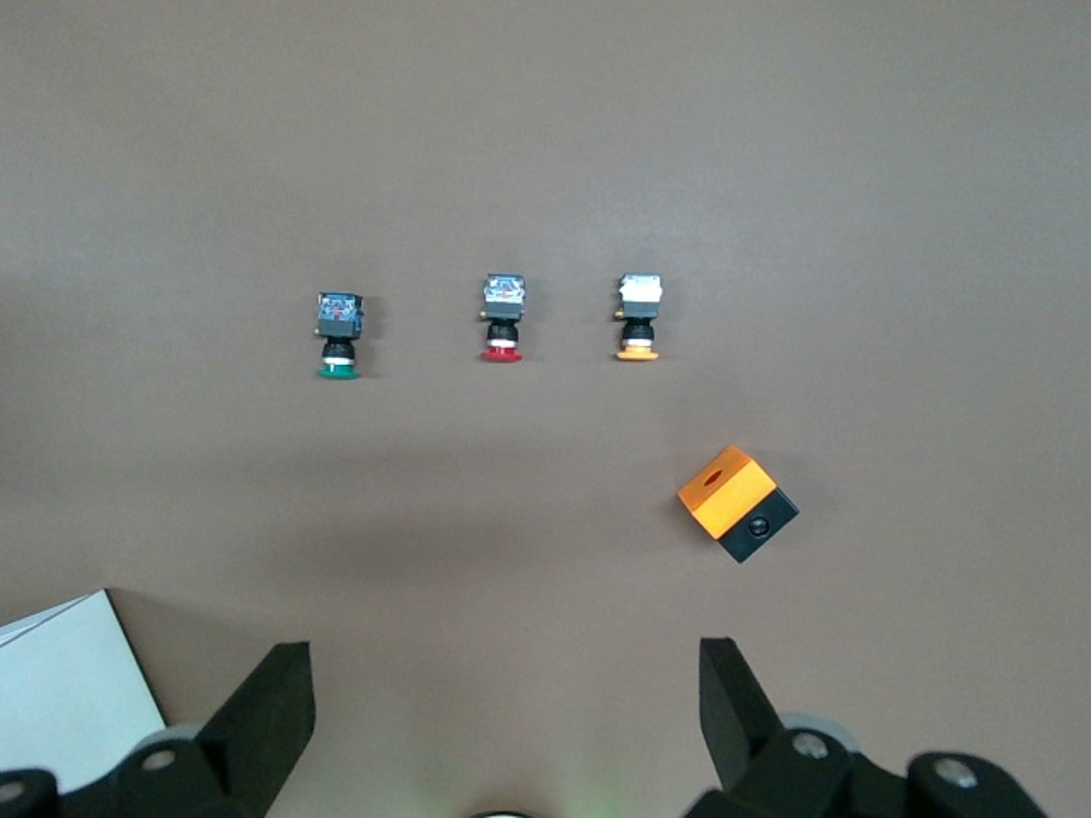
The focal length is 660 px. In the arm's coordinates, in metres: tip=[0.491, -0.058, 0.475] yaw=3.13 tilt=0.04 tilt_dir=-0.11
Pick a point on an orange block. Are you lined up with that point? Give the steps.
Orange block: at (737, 503)
Going straight down, the gripper lands at: (551, 417)
Offset right in the image ≈ 0.162 m
Offset up in the image ≈ -0.068 m
Image right, in the arm's axes = (cos(yaw), sin(yaw)) = (cos(3.13), sin(3.13)) = (-1.000, 0.012)
Image up, in the arm's axes = (-sin(yaw), cos(yaw)) = (-0.012, -1.000)
Move = offset right * image right + offset up * image up = 0.162 * (-1.000, 0.012) + (-0.068) * (-0.012, -1.000) = (-0.161, 0.070) m
New position = tip + move = (0.491, -0.058) + (-0.161, 0.070) = (0.330, 0.012) m
Length of the move = sqrt((-0.161)^2 + 0.070^2) = 0.176 m
Lined up (within 0.02 m)? 0.176 >= 0.02, so no
